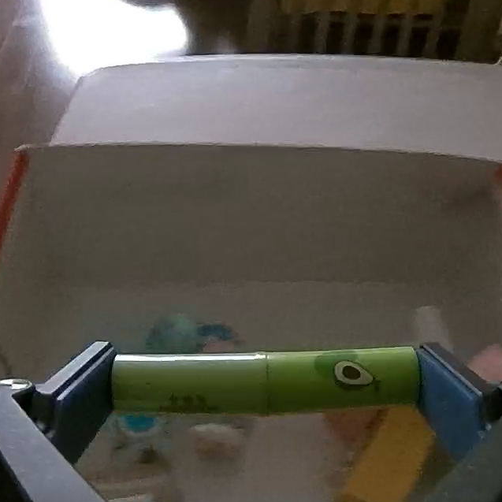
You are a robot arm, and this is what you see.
Query: How far away from the viewer does the yellow block located at x=383, y=477 sit?
a: 52.2 cm
b: 25.8 cm
c: 105.2 cm
Result: b
Query: Need to know how long the green tube located at x=261, y=381 is before moving on.
a: 4.3 cm
b: 7.9 cm
c: 1.3 cm
d: 2.4 cm
Result: b
Query: How far apart are the yellow block located at x=383, y=477 and the green tube located at x=261, y=381 in real space, point to point?
a: 25.1 cm
b: 15.0 cm
c: 9.0 cm
d: 5.4 cm
Result: b
Query: What width must the gripper clear to close on the green tube located at x=261, y=381 in cm?
Result: 1.6 cm.
